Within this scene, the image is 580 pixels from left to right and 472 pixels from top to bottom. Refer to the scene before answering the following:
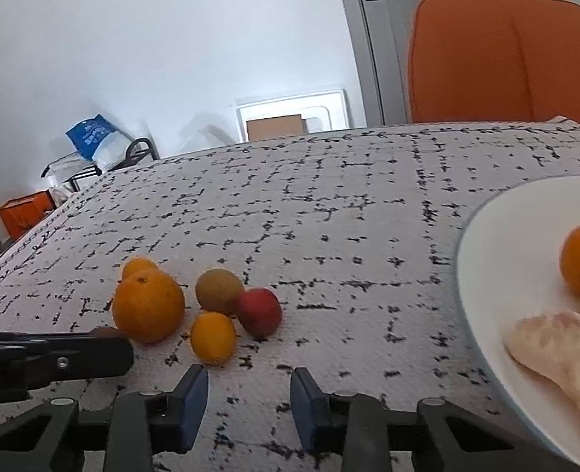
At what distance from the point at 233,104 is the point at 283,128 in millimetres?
257

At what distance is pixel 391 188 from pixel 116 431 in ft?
0.898

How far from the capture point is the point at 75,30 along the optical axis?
1.623 meters

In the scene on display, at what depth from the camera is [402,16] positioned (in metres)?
1.374

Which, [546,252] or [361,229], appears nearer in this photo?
[546,252]

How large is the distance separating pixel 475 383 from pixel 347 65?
5.230ft

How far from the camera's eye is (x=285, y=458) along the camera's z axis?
140 mm

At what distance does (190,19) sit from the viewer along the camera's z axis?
1545 mm

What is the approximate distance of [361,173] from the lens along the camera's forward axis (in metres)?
0.344

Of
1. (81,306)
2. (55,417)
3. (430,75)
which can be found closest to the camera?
(55,417)

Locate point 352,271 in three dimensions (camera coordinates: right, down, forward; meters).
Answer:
(0.036, 0.020, 0.232)

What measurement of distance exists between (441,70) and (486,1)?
0.679 feet

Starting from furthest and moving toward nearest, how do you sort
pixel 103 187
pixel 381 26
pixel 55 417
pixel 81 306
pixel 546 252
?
pixel 381 26, pixel 103 187, pixel 81 306, pixel 546 252, pixel 55 417

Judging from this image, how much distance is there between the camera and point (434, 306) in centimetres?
19.4

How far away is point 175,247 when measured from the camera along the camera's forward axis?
0.293 meters

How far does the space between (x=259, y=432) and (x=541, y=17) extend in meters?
0.796

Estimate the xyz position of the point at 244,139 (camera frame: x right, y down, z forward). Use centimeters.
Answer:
(-19.1, -42.6, 175.4)

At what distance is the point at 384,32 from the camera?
4.676 feet

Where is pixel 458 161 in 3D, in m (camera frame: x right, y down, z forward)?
(0.143, -0.065, 0.324)

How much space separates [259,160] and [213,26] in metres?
1.407

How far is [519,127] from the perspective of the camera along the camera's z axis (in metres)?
0.382

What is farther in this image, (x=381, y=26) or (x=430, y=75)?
(x=381, y=26)

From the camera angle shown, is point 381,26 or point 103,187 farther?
point 381,26
